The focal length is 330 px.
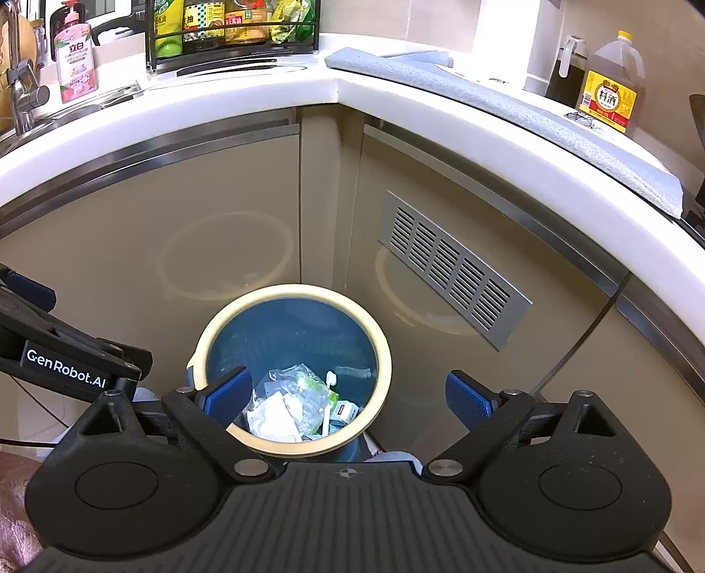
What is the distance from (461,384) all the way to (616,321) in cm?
20.5

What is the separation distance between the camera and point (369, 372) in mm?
517

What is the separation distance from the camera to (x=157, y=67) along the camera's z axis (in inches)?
19.28

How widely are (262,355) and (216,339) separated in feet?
0.484

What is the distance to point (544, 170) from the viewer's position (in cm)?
21.4

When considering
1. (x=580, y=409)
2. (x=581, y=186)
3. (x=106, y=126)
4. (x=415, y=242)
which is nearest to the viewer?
(x=580, y=409)

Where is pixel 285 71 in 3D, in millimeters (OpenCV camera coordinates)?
(-93, -318, 388)

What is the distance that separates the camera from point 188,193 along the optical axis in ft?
1.175

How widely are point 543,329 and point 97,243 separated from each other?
0.509m

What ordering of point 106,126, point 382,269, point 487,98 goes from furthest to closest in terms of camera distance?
point 382,269, point 487,98, point 106,126

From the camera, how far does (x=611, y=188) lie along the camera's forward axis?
19.3cm

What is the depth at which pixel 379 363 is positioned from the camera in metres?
0.466

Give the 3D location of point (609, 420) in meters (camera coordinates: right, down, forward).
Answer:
(0.073, 0.036, 0.066)

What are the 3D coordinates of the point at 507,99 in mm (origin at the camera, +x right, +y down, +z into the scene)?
(167, -206, 276)

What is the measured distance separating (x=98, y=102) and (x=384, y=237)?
67.0 centimetres

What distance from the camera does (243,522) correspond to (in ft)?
0.133

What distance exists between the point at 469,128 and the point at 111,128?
351 millimetres

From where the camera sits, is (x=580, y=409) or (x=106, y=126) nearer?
(x=580, y=409)

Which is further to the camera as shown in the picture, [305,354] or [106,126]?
[305,354]

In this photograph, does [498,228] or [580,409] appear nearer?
[580,409]

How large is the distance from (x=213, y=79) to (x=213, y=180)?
0.508 feet

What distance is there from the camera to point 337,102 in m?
0.382

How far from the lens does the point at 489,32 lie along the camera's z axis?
524 millimetres
